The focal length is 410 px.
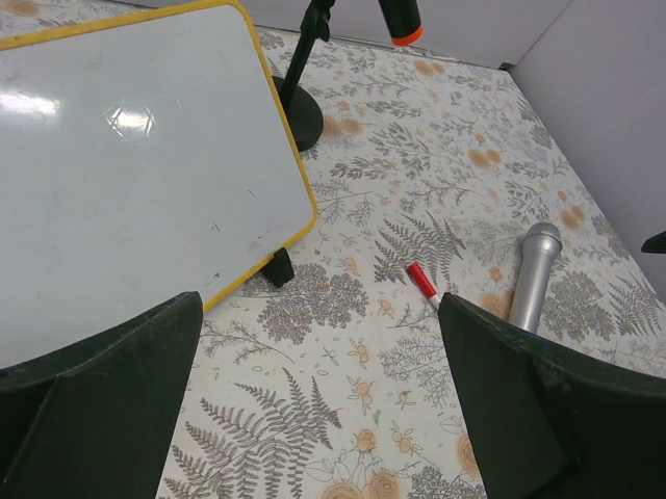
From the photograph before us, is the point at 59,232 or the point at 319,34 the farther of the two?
the point at 319,34

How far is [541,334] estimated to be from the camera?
1.647ft

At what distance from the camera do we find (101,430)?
8.3cm

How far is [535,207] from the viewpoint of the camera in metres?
0.634

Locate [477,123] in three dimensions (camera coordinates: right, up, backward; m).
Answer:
(0.259, 0.221, -0.691)

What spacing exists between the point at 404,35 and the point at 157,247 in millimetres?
306

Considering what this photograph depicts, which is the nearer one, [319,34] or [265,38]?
[319,34]

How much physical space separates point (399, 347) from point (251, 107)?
0.266 meters

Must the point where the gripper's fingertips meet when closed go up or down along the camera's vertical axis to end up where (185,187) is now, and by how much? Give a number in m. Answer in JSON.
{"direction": "up", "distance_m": 0.068}

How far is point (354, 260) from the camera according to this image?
44.1 centimetres

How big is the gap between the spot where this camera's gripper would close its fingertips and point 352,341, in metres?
0.254

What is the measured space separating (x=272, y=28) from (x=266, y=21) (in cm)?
1.2

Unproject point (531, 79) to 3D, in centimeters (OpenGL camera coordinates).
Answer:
(43.5, 36.7, -85.2)

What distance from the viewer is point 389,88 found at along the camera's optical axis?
63.3cm

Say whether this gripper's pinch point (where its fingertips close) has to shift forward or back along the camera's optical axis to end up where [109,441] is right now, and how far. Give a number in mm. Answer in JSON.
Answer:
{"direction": "back", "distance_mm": 63}

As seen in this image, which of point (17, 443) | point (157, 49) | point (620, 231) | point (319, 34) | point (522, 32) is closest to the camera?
point (17, 443)

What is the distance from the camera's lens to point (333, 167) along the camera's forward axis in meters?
0.498

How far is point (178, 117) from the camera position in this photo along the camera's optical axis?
30.0 centimetres

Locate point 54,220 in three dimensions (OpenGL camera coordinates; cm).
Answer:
(-16.5, 2.0, -24.7)

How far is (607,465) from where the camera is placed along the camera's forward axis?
0.064 meters

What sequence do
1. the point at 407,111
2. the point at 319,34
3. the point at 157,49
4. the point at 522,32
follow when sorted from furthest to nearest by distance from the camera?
the point at 522,32
the point at 407,111
the point at 319,34
the point at 157,49

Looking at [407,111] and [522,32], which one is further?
[522,32]

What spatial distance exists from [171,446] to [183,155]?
0.214 m

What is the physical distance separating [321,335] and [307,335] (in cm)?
1.4

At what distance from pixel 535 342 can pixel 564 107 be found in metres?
0.878

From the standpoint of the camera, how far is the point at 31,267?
0.240m

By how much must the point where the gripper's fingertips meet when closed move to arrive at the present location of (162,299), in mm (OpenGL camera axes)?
(-119, -17, -152)
